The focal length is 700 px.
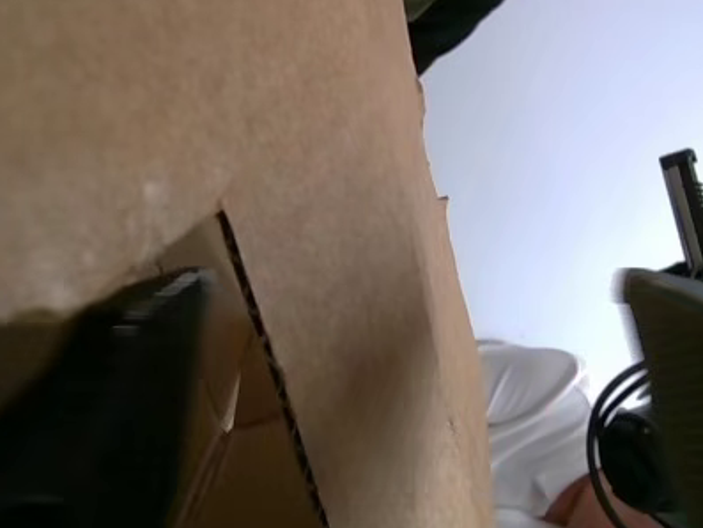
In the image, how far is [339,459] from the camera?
0.085 meters

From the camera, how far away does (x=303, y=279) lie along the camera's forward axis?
81 mm

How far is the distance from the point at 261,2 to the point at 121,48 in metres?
0.023

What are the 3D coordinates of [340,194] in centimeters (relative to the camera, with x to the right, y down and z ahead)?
(-0.1, -0.9, 9.1)

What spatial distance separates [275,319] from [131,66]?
0.099ft

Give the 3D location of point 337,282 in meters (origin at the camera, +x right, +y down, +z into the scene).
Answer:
(-0.002, 0.002, 0.088)

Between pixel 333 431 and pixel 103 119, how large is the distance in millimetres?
45

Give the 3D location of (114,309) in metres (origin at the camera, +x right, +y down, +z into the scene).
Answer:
(-0.023, 0.004, 0.066)

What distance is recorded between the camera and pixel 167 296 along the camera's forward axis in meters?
0.069

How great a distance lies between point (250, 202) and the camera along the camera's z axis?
2.96 inches

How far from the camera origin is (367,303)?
9.5cm

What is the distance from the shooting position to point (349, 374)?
0.292 ft

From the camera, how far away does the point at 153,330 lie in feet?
0.217

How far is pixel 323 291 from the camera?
8.5 centimetres

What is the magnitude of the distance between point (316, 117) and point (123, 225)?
0.102 ft

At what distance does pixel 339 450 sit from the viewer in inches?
3.35

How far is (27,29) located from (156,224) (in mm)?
21

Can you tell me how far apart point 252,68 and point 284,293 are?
0.025 metres
